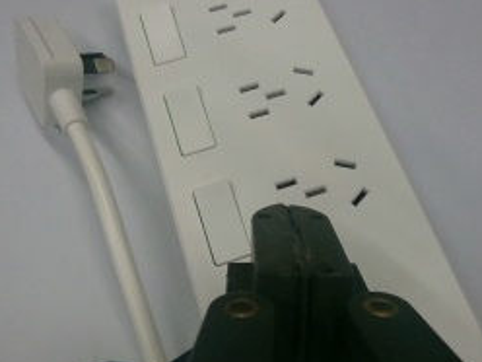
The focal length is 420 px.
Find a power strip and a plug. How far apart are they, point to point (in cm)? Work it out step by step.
Power strip: at (267, 131), depth ≈ 16.2 cm
Plug: at (55, 67), depth ≈ 16.5 cm
Difference in the image plane ≈ 8.7 cm
Depth difference = 16.5 − 16.2 = 0.3 cm
Straight-line distance = √(difference in the image plane² + depth difference²) = √(8.7² + 0.3²) = 8.7 cm
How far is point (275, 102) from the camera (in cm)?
16.7
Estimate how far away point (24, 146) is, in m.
0.19
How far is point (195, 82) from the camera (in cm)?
17.1
